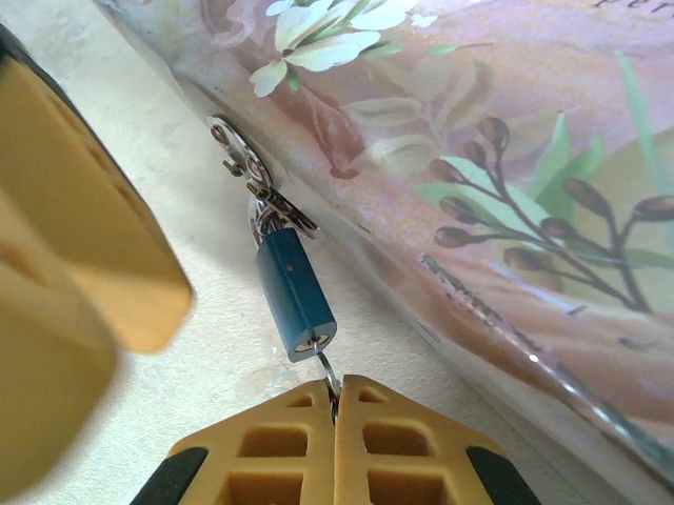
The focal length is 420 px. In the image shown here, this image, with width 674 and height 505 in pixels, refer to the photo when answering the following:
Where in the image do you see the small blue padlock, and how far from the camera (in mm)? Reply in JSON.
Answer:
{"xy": [296, 293], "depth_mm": 86}

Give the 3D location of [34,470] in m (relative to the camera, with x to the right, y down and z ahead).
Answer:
(-0.027, 0.020, 0.038)

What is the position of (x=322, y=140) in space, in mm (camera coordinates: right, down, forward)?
(-2, -16, 62)

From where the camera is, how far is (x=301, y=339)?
3.37 inches

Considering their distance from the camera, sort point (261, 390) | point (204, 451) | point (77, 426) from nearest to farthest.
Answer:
point (77, 426), point (204, 451), point (261, 390)

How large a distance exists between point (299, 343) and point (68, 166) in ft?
0.192

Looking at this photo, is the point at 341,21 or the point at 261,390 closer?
the point at 341,21

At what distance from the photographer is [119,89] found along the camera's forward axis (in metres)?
0.271

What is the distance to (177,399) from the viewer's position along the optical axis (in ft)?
0.491

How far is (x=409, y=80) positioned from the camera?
62 mm

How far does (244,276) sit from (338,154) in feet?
0.373

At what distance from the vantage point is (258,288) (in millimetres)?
160

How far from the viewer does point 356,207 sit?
0.055 metres

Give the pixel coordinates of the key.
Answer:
[328,370]

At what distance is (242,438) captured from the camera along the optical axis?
0.068 metres

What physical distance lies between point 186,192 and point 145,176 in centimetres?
3.5

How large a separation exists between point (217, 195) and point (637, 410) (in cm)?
17.9

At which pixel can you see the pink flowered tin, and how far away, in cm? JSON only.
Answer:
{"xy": [506, 157], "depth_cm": 5.1}

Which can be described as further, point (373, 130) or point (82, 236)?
point (82, 236)

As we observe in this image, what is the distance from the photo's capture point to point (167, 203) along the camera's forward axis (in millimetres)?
201
